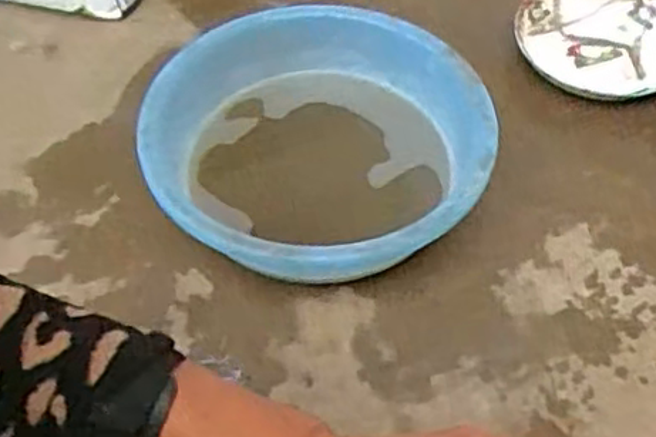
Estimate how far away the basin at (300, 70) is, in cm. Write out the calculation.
Edge pixels: (135, 144), (499, 144)
Real span ≈ 33.8 cm
Span in the image = 499 - 135 = 364 px
Focal length ≈ 860 px
Distance from the camera = focal length · real span / span in the image = 860 · 33.8 / 364 = 79.9 cm
